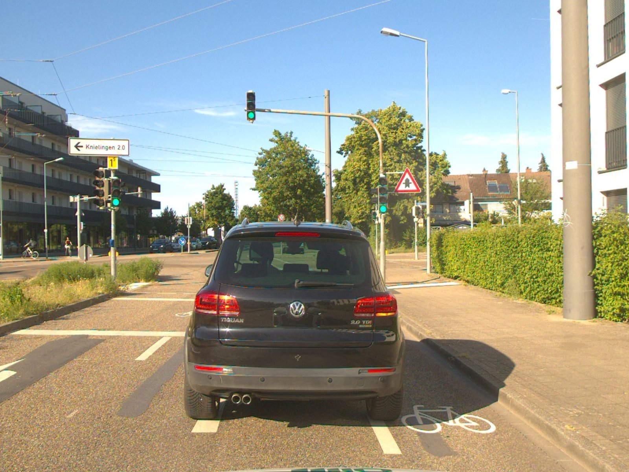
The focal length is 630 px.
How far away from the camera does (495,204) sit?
238 feet

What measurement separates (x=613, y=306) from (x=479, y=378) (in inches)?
192

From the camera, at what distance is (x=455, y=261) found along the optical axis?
2037 centimetres

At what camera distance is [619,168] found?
16.9m

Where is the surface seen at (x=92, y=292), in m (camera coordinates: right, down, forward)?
(-5.31, 1.27, 15.14)

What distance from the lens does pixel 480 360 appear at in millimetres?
7523

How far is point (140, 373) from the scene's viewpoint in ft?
23.7

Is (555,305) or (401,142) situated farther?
(401,142)

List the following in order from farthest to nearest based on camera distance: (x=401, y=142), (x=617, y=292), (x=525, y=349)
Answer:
(x=401, y=142), (x=617, y=292), (x=525, y=349)

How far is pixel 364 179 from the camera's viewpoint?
1938 inches

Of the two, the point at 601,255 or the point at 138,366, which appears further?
the point at 601,255

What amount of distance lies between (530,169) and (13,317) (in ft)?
242

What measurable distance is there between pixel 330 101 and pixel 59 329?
143 ft

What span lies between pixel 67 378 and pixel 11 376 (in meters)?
0.61

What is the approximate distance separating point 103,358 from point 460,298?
8976 millimetres

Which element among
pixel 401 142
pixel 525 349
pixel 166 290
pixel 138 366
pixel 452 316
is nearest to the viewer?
pixel 138 366

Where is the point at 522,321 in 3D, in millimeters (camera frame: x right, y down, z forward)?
(3524, 1370, 10782)

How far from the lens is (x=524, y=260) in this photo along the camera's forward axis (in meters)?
14.2

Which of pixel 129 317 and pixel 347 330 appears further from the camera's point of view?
pixel 129 317

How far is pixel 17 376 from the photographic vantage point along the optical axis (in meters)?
6.99

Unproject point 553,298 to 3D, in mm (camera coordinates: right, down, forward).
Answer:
(4940, 1227, 13166)

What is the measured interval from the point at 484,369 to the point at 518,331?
111 inches

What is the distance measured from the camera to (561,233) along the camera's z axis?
1226 centimetres
